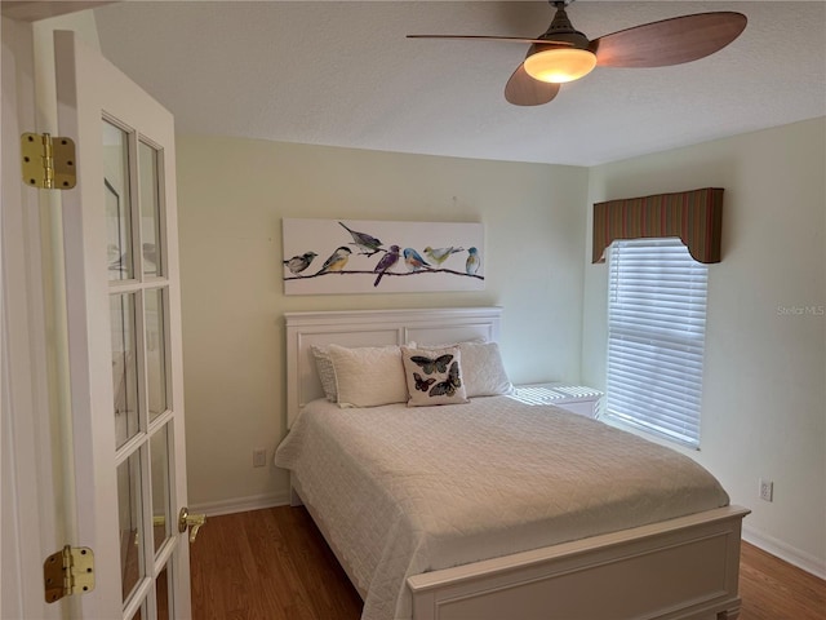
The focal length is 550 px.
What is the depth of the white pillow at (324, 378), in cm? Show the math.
Endpoints: (318, 346), (334, 402)
Real size ~ 35.8 cm
Apparent size = sqrt((334 - 318)**2 + (402 - 346)**2) = 58 px
Depth = focal length * real size / apparent size = 550 * 35.8 / 58 = 339.5 cm
